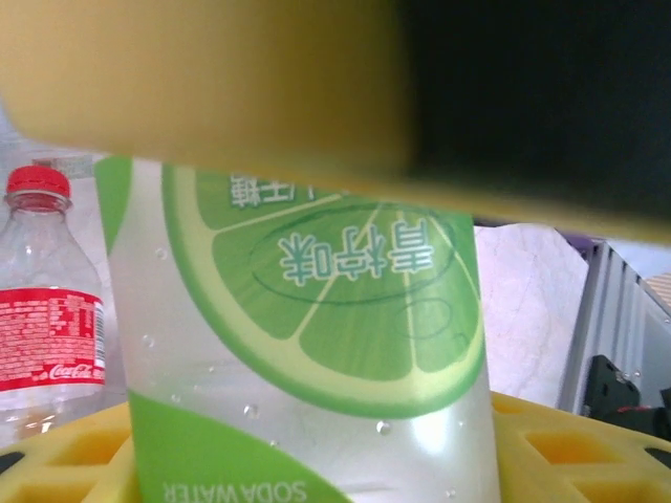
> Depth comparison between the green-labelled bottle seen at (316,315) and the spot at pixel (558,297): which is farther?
spot at pixel (558,297)
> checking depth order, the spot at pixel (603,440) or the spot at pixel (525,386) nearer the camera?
spot at pixel (603,440)
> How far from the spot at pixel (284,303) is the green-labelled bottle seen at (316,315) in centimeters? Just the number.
0.4
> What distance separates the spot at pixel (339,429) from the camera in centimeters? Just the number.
5.1
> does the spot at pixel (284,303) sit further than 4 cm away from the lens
Yes.
